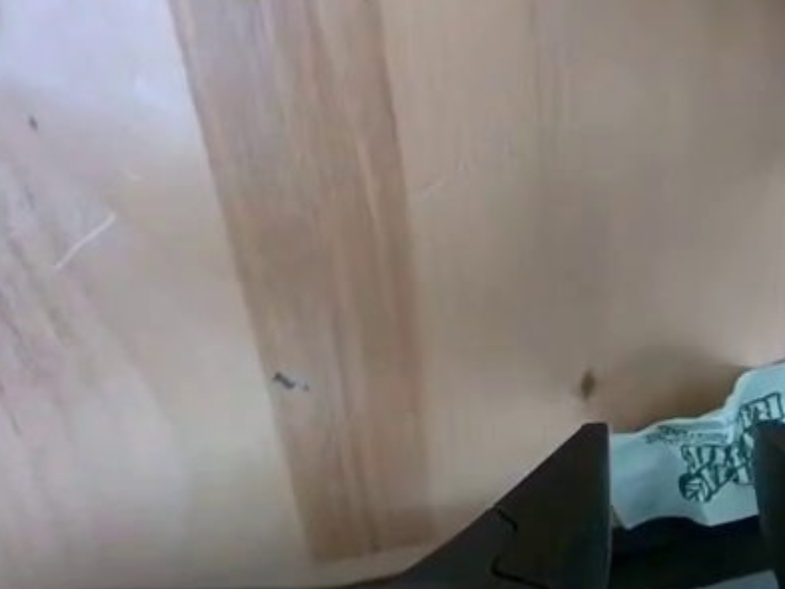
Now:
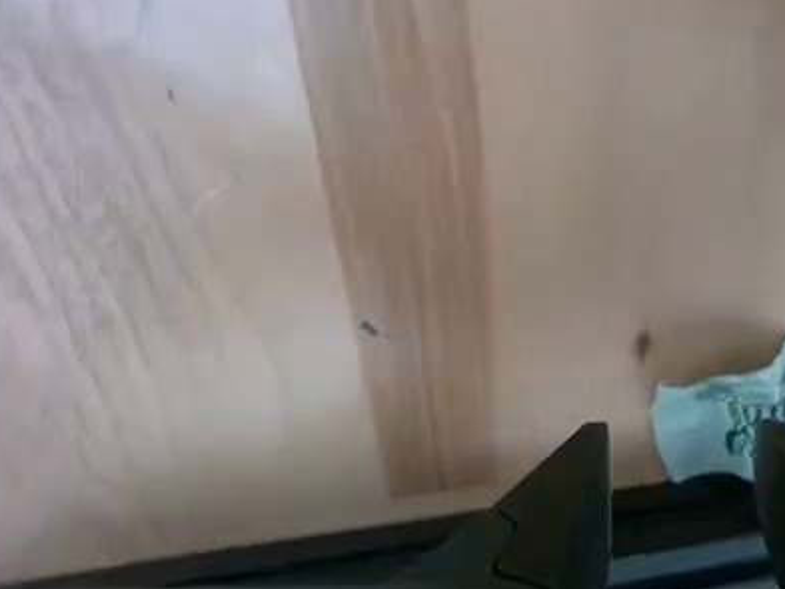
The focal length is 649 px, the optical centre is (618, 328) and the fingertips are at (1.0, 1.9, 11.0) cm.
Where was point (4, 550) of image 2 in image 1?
out of view
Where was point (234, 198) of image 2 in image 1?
[118, 237]
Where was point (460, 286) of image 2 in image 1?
[386, 330]
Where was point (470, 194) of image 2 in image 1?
[392, 230]
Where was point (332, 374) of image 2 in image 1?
[243, 432]
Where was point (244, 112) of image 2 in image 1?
[125, 141]
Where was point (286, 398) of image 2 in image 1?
[190, 460]
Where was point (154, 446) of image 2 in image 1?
[30, 518]
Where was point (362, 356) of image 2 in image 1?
[277, 411]
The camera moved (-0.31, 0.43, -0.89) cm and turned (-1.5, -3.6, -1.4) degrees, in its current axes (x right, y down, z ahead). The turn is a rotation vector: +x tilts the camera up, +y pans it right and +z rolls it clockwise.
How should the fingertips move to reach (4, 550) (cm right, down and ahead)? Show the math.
Match in image 1: out of view, so can't triangulate
Depth by eye ≈ 12.1 cm
Right of the camera ≈ -11.6 cm
Down from the camera ≈ 4.2 cm
From the fingertips = (right, down, depth) - fingertips = (-11.6, 4.2, 12.1) - (1.0, 1.9, 11.0) = (-12.6, 2.3, 1.1) cm
Between the fingers? no
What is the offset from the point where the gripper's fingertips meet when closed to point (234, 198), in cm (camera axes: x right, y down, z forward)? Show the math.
Match in image 1: (118, 237)
Lens distortion: small
Corrected for the turn = (118, 237) rotated by (1.5, 3.6, 1.4) degrees = (181, 213)
Parallax in x = 181 - 234 = -53 px
Pixels from centre = 181 - 618 = -437 px
Depth = (focal length × move right - pixels from centre × move ahead) / parallax = (649 × (-0.31) - (-437) × (-0.89)) / (-53) = (-201.19 - 388.93) / (-53) = -590.12 / (-53) = 11.1 cm
Right of the camera = (x - centre x) × depth / focal length = (234 - 618) × 11.1 / 649 = -6.6 cm
Down from the camera = (y - centre y) × depth / focal length = (198 - 328) × 11.1 / 649 = -2.2 cm
From the fingertips = (right, down, depth) - fingertips = (-6.6, -2.2, 11.1) - (1.0, 1.9, 11.0) = (-7.6, -4.1, 0.1) cm
Between the fingers? no
